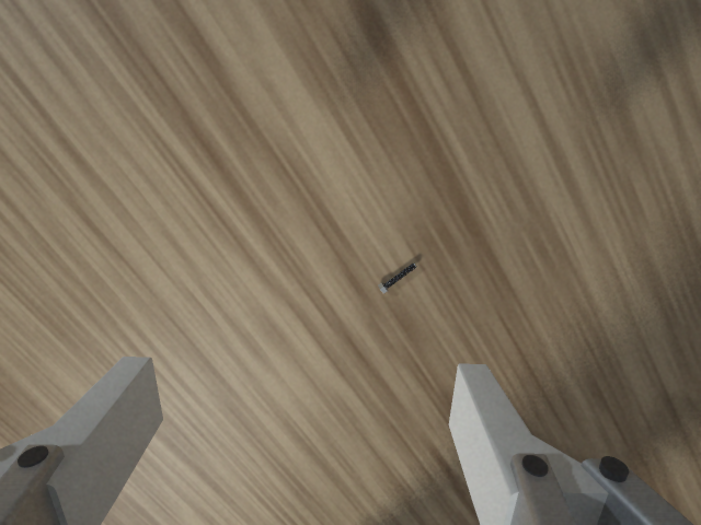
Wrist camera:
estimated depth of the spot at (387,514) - 23.3 centimetres
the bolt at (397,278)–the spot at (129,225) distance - 12.0 centimetres
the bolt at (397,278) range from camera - 17.9 centimetres
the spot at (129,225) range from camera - 17.7 centimetres
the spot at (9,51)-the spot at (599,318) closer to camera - the spot at (9,51)
